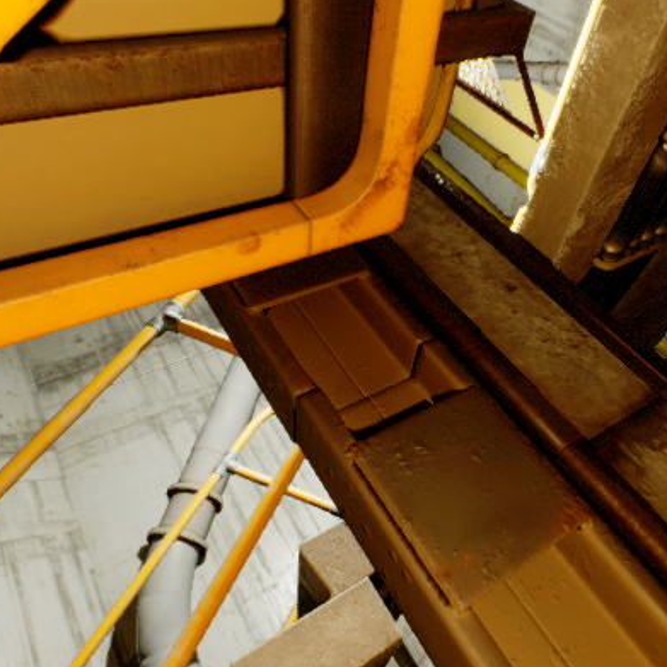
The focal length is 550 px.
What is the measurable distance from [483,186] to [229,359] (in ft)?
19.2

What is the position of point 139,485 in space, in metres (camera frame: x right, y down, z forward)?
(-2.57, 2.04, 7.57)

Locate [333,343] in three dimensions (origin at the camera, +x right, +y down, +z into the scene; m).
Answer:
(0.01, 0.04, 1.90)

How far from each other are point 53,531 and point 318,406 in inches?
264

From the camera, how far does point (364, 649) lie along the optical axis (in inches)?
73.2

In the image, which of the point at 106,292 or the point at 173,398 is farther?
the point at 173,398

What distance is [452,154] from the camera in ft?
36.2

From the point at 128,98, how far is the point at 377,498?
1014 mm

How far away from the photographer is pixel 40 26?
1107 millimetres

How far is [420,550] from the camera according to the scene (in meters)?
1.24

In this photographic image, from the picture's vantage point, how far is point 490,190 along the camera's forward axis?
409 inches

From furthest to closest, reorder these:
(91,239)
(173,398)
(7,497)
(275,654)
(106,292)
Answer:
(173,398) → (7,497) → (275,654) → (91,239) → (106,292)

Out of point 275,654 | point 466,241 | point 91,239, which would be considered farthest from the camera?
point 466,241

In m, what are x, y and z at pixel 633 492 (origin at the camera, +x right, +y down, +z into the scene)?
(0.82, 0.43, 1.40)

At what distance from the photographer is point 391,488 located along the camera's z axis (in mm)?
1338

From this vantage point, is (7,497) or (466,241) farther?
(7,497)

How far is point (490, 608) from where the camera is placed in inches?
52.3

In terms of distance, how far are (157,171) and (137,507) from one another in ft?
22.4

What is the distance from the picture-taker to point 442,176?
2.42 metres

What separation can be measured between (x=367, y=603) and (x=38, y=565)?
5933mm

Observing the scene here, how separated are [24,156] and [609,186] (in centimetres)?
187

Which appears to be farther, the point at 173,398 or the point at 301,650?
the point at 173,398

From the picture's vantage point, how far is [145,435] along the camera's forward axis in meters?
8.08
